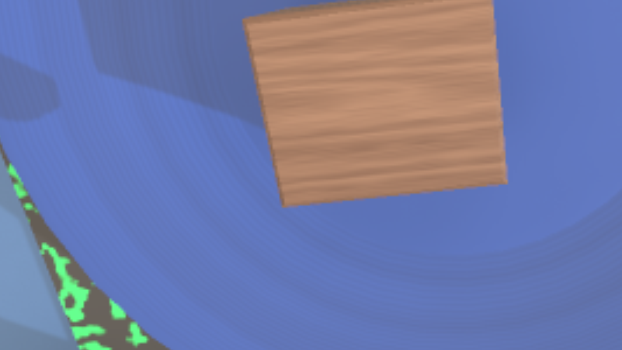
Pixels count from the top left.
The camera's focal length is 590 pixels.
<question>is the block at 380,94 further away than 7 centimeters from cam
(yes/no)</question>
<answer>yes</answer>
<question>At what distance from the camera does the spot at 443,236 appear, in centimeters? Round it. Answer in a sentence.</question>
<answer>In camera coordinates, the spot at 443,236 has a depth of 15 centimeters.</answer>
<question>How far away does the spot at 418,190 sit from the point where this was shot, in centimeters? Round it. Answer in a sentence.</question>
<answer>Measured from the camera, the spot at 418,190 is 11 centimeters away.</answer>
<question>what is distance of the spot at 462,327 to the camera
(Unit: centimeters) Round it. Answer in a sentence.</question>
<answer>The spot at 462,327 has a depth from the camera of 15 centimeters.</answer>
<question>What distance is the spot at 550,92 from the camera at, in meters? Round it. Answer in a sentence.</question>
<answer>The depth of the spot at 550,92 is 0.13 meters.</answer>
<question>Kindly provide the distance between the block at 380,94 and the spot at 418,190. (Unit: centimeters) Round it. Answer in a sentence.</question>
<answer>Between the block at 380,94 and the spot at 418,190, the distance is 2 centimeters.</answer>
